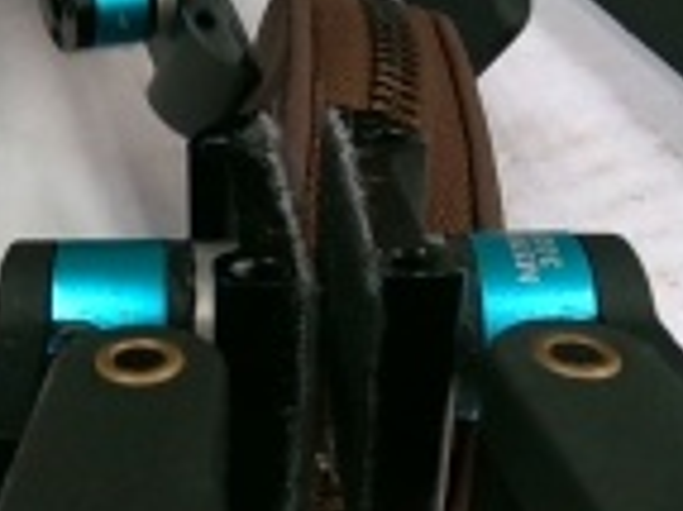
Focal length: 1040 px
How far is the spot at column 117, row 140 beyond the spot at column 432, row 432 as seen from the camera?
[a] 10 inches [b] 7 inches

b

What's the distance from my viewpoint to the spot at column 565, row 217?
[a] 10 inches [b] 6 inches

a

How far off is the spot at column 202, row 365 from whoever took this picture?
[a] 3 inches [b] 2 inches [c] 5 inches [d] 1 inch

a

Order the spot at column 647, row 50 and the spot at column 508, row 355 by distance to the camera: which is closest?
[a] the spot at column 508, row 355 [b] the spot at column 647, row 50

a

